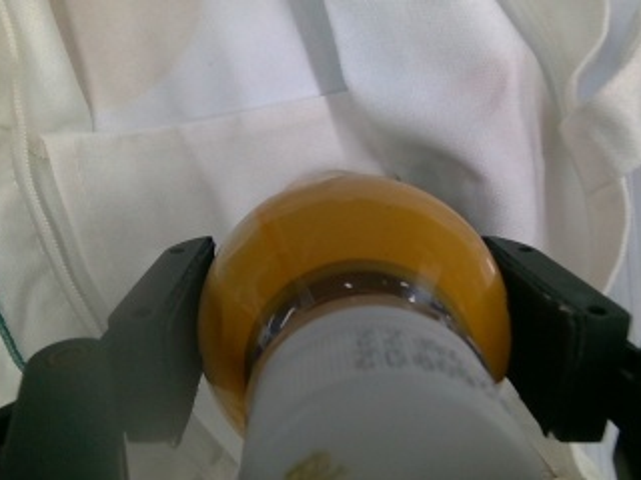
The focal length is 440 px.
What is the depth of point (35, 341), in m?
0.14
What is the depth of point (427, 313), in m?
0.07
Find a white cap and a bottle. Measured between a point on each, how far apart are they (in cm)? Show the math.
White cap: pixel (375, 405), depth ≈ 5.2 cm
Bottle: pixel (355, 325), depth ≈ 6.4 cm
Difference in the image plane ≈ 0.7 cm
Depth difference = 6.4 - 5.2 = 1.2 cm
Total distance = sqrt(difference in the image plane^2 + depth difference^2) = sqrt(0.7^2 + 1.2^2) = 1.4 cm
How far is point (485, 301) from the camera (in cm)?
8.2
